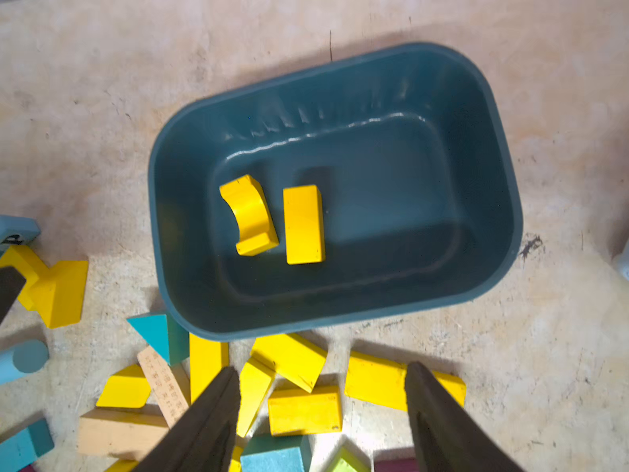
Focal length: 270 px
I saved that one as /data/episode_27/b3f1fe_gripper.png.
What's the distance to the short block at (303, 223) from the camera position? 216 mm.
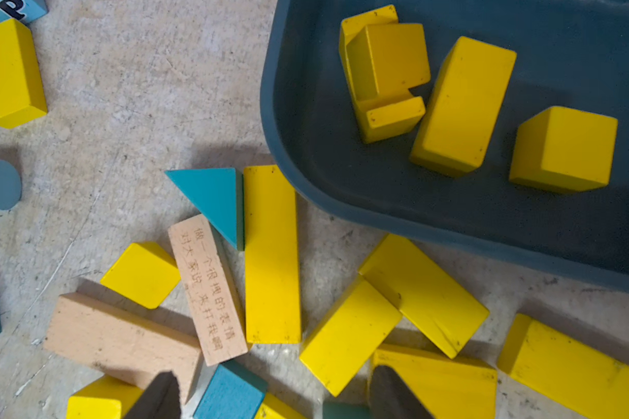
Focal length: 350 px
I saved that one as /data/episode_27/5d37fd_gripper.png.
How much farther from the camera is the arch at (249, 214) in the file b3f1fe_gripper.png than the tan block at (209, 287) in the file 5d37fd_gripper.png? 43 mm.
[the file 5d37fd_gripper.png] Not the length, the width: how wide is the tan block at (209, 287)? 26 mm.
